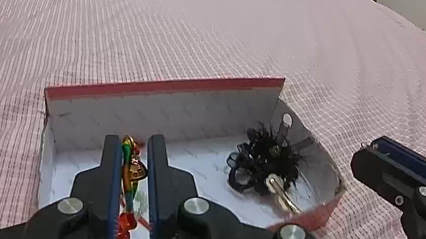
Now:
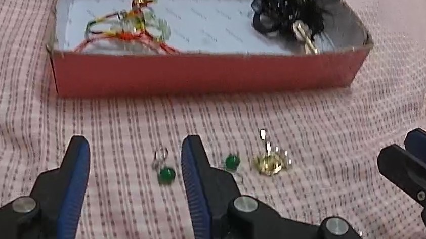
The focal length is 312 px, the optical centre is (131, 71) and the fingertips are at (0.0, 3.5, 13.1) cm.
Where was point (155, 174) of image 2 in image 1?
out of view
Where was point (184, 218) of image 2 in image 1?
out of view
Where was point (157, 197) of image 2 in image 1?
out of view
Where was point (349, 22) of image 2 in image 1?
[323, 165]
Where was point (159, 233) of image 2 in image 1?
out of view
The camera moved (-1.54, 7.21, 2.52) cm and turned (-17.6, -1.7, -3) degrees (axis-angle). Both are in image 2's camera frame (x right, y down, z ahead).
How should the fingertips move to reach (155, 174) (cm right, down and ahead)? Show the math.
In image 1: out of view, so can't triangulate
Estimated depth ≈ 18.4 cm
Right of the camera ≈ 1.5 cm
Down from the camera ≈ 6.4 cm
Offset = (right, down, depth) - fingertips = (1.5, 6.4, 18.4) - (0.0, 3.5, 13.1) = (1.5, 2.9, 5.3) cm
Would the fingertips close on that exact spot? no
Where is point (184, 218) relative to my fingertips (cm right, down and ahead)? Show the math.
In image 1: out of view, so can't triangulate
Estimated depth ≈ 16.1 cm
Right of the camera ≈ 3.0 cm
Down from the camera ≈ 8.4 cm
Offset = (right, down, depth) - fingertips = (3.0, 8.4, 16.1) - (0.0, 3.5, 13.1) = (3.0, 4.9, 3.0) cm
Would the fingertips close on that exact spot? no
